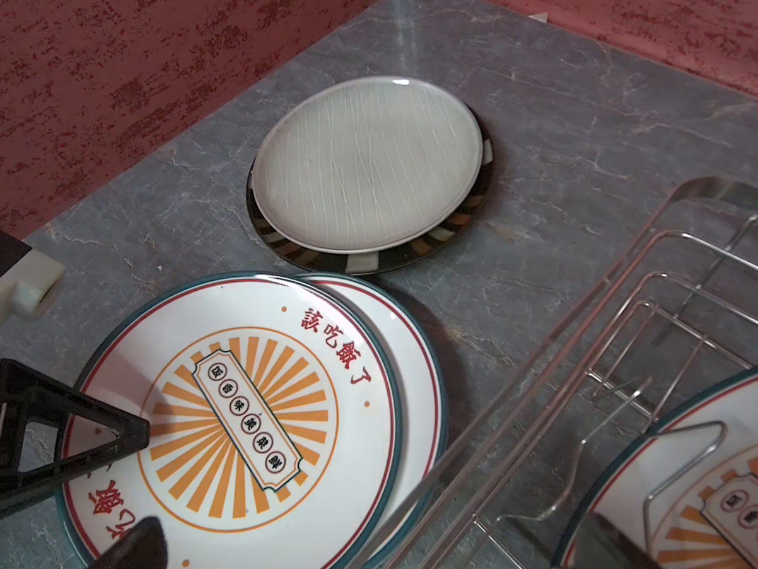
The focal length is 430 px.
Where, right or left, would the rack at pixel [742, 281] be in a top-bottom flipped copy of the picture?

right

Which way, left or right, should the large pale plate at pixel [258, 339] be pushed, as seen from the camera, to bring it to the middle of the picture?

right

